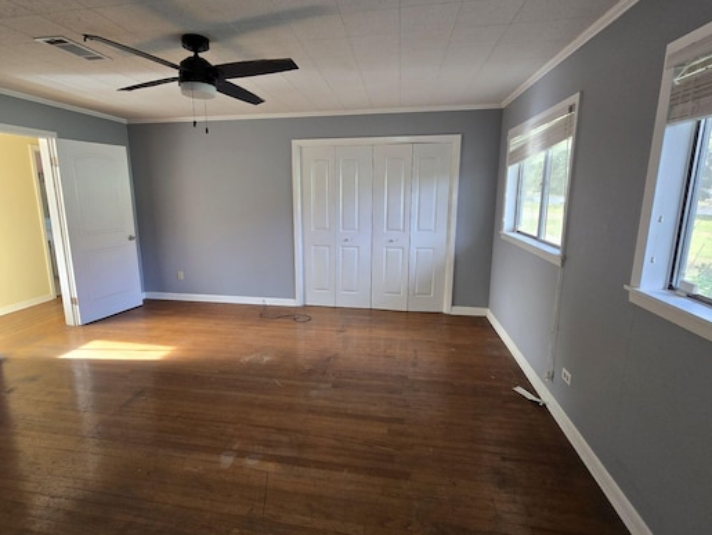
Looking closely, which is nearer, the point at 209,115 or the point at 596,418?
the point at 596,418

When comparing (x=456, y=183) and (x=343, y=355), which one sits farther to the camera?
(x=456, y=183)

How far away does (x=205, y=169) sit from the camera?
4404 mm

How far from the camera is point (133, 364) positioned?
9.82 ft

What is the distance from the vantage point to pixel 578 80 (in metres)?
2.22

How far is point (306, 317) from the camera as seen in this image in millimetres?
4260

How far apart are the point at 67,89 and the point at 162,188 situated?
1.61 m

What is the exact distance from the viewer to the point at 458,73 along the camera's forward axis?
2.88 meters

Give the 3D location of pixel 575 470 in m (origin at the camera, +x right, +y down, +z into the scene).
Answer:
(1.16, 1.09, 1.99)

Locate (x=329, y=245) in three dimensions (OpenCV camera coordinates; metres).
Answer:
(-0.36, -0.29, 4.48)

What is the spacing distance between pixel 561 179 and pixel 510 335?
1.55 m

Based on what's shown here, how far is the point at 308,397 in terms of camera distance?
2578mm

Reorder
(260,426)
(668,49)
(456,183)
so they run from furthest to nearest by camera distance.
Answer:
1. (456,183)
2. (260,426)
3. (668,49)

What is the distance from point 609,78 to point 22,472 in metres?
3.78

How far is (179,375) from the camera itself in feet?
9.29

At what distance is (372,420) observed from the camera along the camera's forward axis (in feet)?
7.68

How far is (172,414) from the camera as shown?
234 cm

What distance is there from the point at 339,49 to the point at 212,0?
0.90m

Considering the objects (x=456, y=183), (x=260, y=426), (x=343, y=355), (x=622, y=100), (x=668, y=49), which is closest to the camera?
(x=668, y=49)

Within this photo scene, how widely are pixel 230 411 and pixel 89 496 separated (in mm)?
856

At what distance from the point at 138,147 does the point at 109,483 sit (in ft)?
13.6

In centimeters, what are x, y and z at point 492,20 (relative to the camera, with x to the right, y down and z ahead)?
(75, -138, 196)

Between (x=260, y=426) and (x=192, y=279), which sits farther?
(x=192, y=279)
